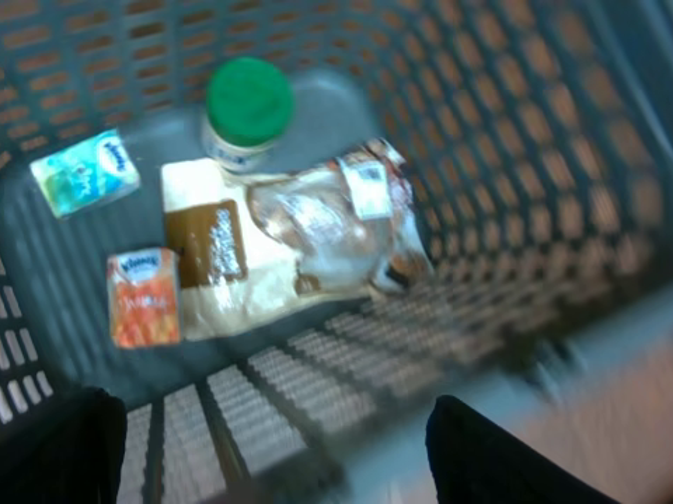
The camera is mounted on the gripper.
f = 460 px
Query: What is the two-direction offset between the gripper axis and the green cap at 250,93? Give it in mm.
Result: The sideways and vertical offset from the gripper's axis to the green cap at 250,93 is 19 mm left and 30 mm up.
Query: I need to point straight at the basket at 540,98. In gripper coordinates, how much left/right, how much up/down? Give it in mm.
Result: Aligning the claw with the basket at 540,98 in the end effector's frame takes 171 mm right and 34 mm up.
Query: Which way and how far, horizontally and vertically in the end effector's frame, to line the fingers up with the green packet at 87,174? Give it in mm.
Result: Move the gripper 152 mm left and 32 mm down.
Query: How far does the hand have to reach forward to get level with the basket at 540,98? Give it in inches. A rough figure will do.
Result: About 9 in, forward only.
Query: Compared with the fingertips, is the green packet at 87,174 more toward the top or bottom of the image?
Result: The green packet at 87,174 is closer to the top edge than the fingertips.
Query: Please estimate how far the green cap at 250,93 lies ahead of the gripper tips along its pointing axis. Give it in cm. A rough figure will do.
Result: 29 cm ahead.
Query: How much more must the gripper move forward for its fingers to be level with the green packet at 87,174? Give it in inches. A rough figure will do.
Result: Looks like 11 in.
